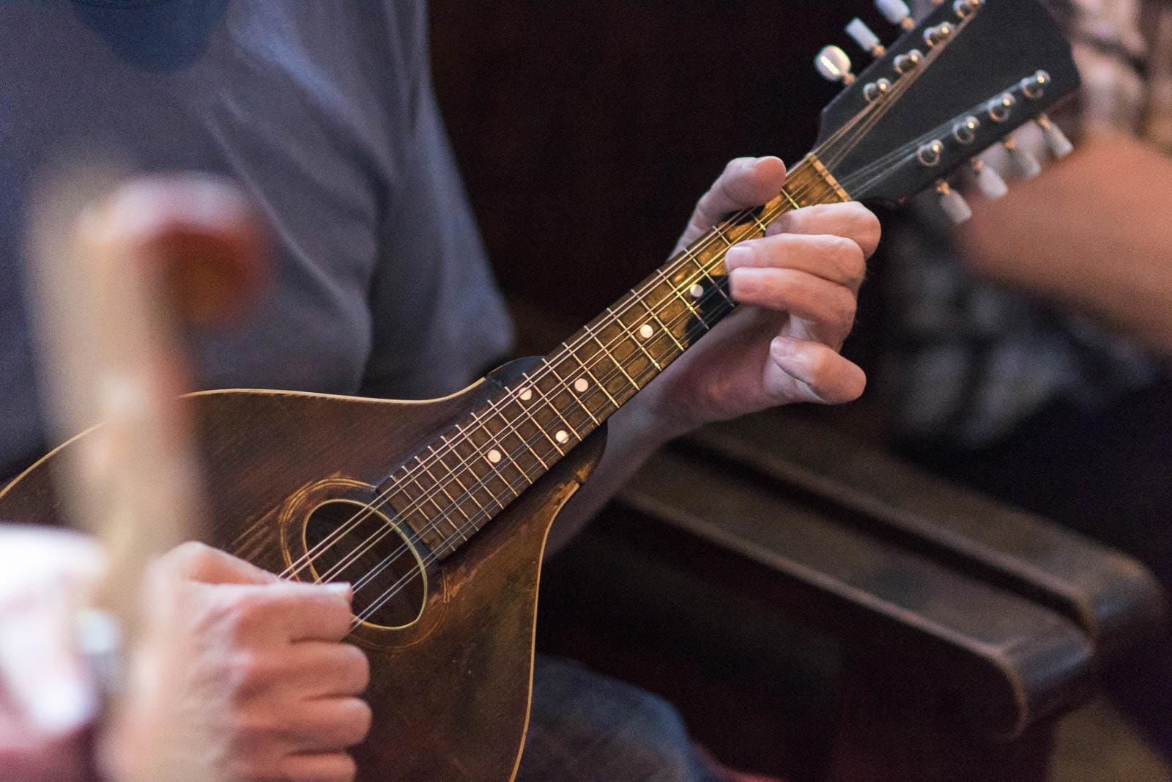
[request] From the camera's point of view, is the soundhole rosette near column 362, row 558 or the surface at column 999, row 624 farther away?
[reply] The surface at column 999, row 624.
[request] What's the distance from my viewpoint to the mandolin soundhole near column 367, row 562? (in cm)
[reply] 60.0 centimetres.
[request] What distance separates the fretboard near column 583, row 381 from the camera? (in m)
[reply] 0.614 metres.
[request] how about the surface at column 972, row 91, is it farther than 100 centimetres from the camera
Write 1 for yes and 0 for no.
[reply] 0
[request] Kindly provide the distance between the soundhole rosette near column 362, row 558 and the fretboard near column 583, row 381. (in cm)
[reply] 11.0 centimetres.
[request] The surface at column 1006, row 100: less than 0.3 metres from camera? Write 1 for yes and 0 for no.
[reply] 0
